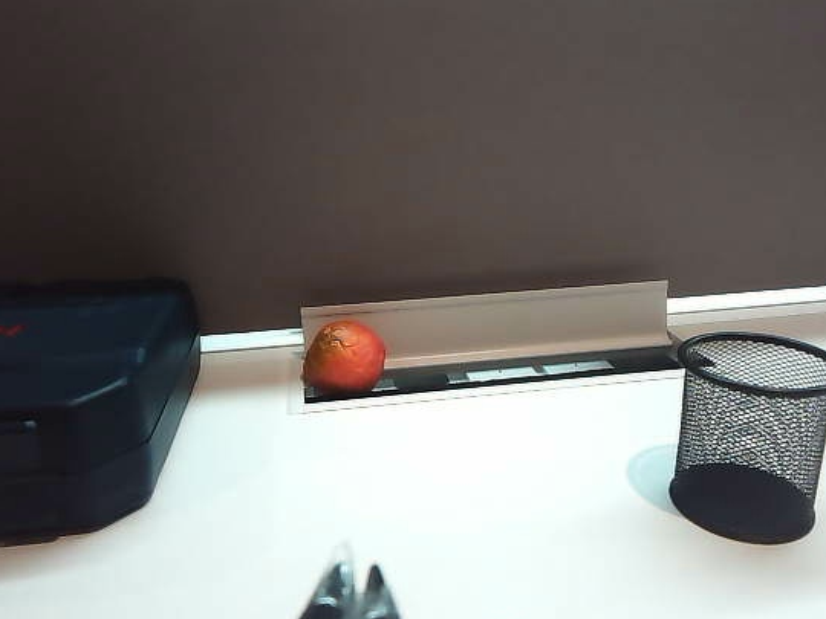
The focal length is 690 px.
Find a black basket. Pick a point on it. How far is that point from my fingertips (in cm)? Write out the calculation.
Where the fingertips would meet: pixel (353, 593), depth ≈ 9.5 cm
Black basket: pixel (760, 390), depth ≈ 37.3 cm
Forward = object depth - fingertip depth = 37.3 - 9.5 = 27.8 cm
Right of the fingertips ≈ 19.1 cm
Down from the fingertips ≈ 0.2 cm
Straight-line distance = sqrt(forward^2 + right^2 + down^2) = sqrt(27.8^2 + 19.1^2 + 0.2^2) = 33.7 cm
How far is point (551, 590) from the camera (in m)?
0.372
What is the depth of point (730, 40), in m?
0.657
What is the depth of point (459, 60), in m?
0.627
